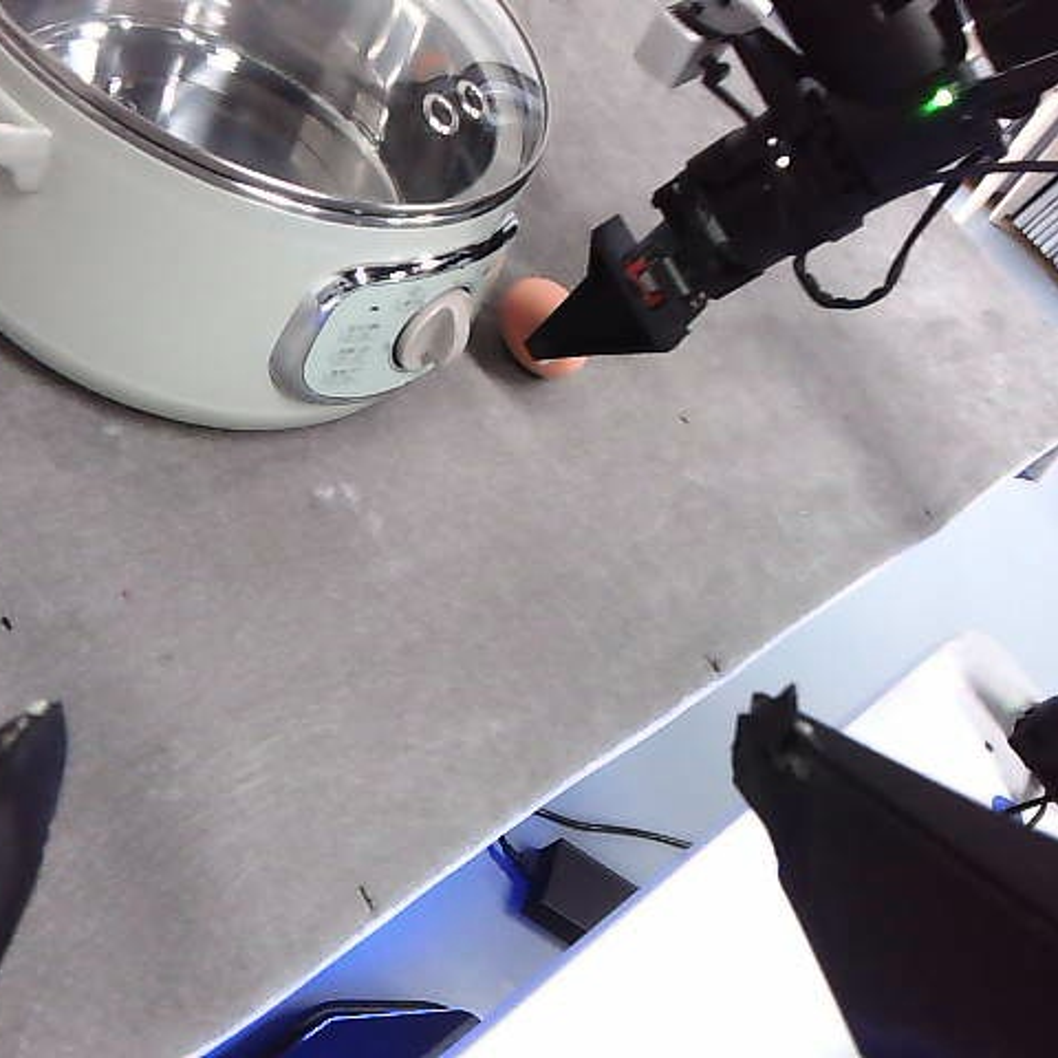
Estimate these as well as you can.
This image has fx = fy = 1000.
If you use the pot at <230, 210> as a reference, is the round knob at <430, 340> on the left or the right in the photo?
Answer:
right
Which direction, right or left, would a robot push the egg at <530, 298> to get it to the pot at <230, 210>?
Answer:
left
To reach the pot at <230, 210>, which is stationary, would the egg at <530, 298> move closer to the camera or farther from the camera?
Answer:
closer
